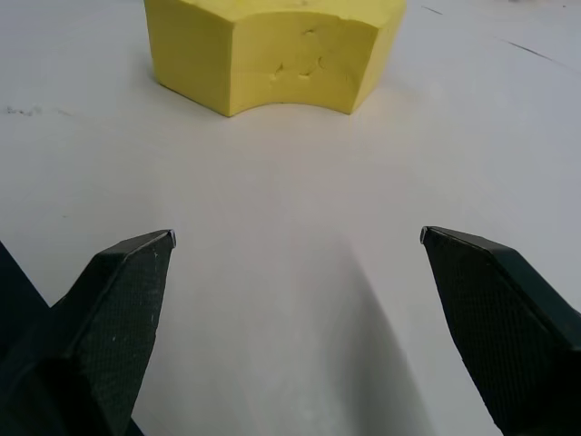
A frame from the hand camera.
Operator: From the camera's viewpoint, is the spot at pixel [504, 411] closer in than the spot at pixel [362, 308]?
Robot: yes
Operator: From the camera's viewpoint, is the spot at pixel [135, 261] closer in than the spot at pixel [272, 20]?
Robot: yes
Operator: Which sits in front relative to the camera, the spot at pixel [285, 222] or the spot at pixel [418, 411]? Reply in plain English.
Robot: The spot at pixel [418, 411] is closer to the camera.
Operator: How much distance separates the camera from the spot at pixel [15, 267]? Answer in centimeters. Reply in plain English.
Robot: It's 12 cm away.
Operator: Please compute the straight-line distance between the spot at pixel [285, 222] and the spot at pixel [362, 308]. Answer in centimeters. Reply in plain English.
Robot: Estimated: 4 cm.
